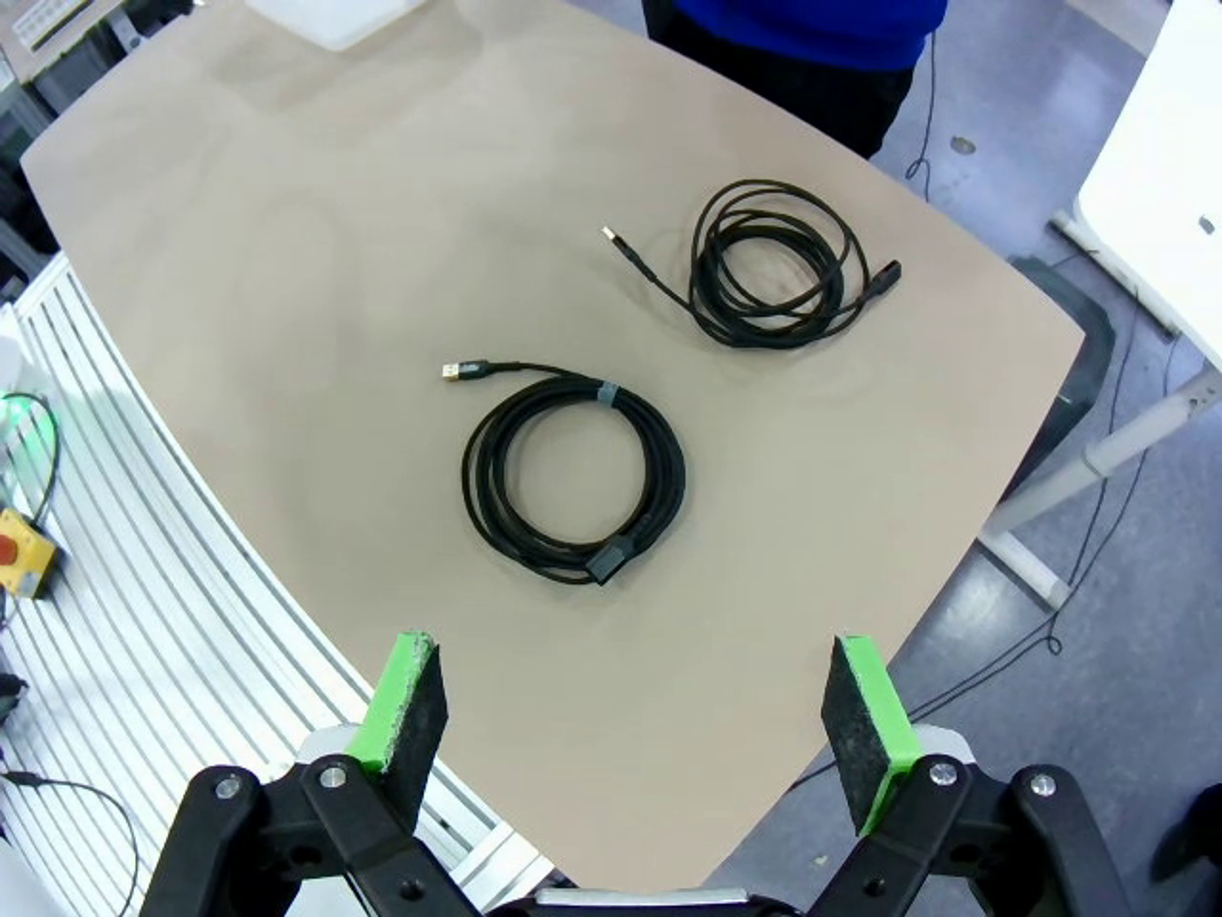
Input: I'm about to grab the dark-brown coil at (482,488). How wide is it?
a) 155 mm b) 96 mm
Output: a)
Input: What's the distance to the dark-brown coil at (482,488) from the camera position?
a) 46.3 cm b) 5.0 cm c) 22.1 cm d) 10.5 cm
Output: a)
